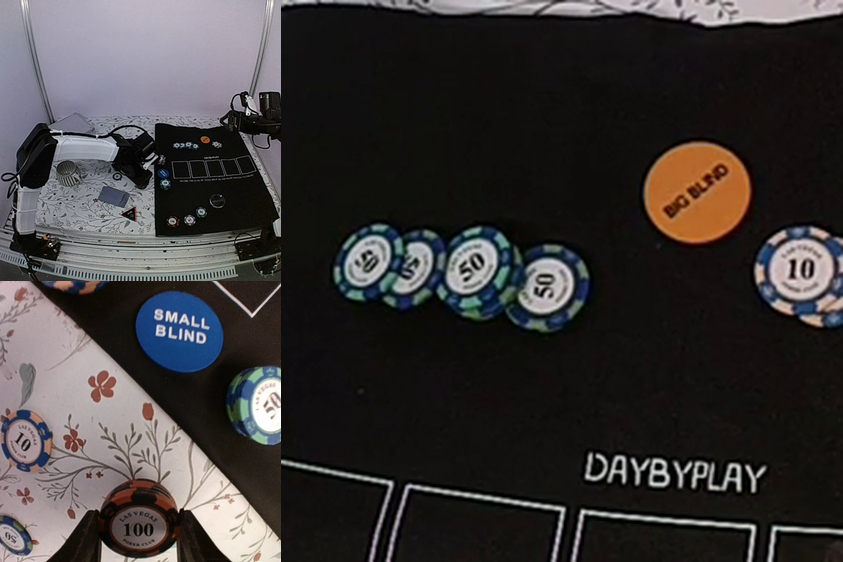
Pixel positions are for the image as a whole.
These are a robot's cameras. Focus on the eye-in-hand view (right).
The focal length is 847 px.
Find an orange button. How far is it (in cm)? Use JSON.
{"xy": [698, 189], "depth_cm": 36.7}
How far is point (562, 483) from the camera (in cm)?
32.4
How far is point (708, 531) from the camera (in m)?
0.293
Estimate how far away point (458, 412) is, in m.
0.354
